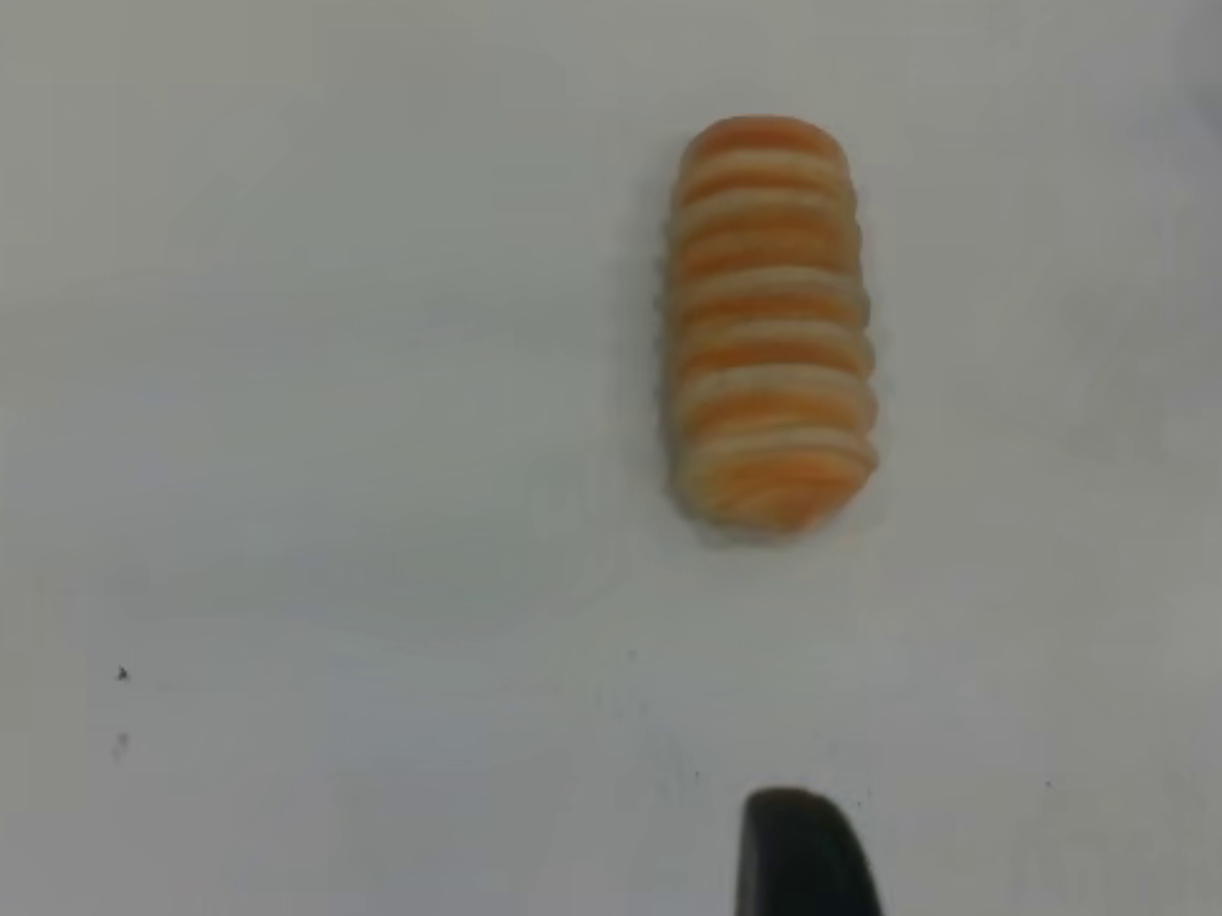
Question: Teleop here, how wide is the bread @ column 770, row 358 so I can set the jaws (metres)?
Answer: roughly 0.062 m

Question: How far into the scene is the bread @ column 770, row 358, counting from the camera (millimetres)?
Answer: I'd estimate 475 mm.

